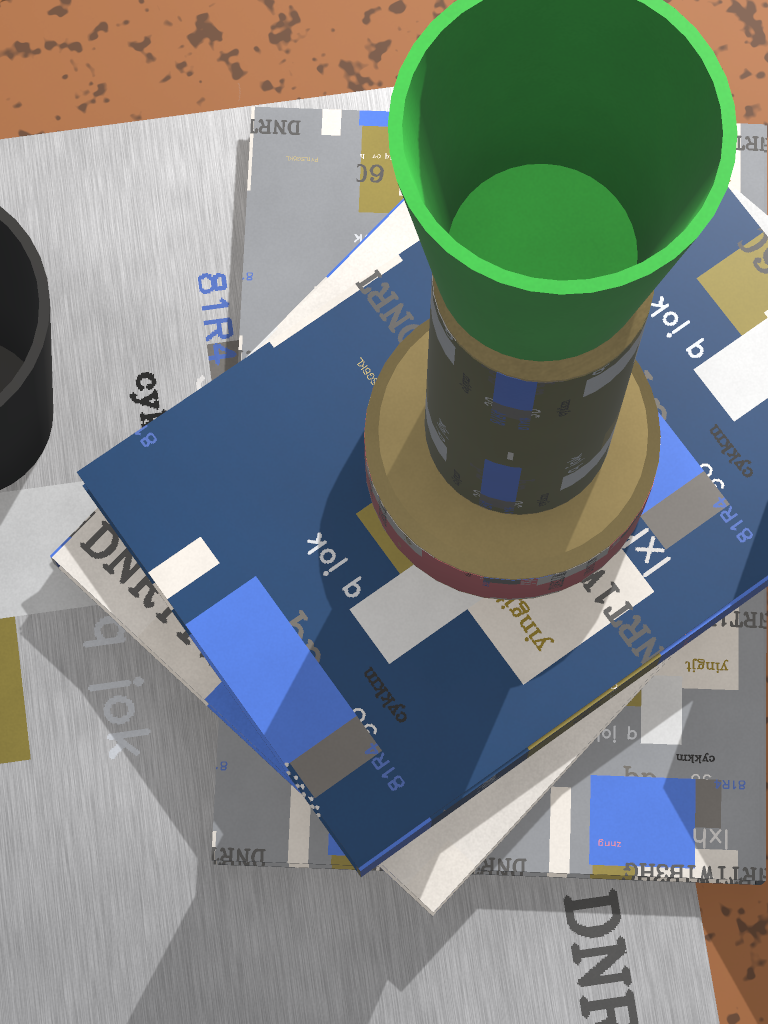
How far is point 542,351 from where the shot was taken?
2.007ft

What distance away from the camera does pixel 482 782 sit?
77.1 centimetres

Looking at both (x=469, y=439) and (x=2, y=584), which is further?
(x=2, y=584)

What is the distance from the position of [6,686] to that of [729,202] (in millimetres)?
266

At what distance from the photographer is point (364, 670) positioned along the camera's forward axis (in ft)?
2.554

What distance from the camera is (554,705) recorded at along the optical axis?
776 millimetres

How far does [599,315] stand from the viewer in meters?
0.576

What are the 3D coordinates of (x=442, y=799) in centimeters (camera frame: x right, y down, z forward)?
(1.7, 8.3, 76.9)

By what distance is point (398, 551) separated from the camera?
2.583 ft

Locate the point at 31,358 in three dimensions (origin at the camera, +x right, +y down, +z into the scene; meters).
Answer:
(-0.097, -0.042, 0.736)

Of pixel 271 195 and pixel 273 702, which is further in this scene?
pixel 271 195

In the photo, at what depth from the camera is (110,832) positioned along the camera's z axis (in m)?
0.806

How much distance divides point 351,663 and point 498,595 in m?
0.047

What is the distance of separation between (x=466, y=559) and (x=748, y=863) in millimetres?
131

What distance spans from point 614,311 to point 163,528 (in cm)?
24.5

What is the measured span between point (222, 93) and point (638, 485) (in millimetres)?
210

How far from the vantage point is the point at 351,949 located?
79.7 centimetres

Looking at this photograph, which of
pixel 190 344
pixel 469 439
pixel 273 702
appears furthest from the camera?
pixel 190 344

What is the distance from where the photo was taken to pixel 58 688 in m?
0.817

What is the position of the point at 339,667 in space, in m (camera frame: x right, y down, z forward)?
(-0.013, 0.045, 0.779)

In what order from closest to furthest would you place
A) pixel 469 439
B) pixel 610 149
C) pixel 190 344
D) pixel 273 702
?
pixel 610 149 → pixel 469 439 → pixel 273 702 → pixel 190 344

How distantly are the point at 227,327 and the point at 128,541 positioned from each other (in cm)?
9.3
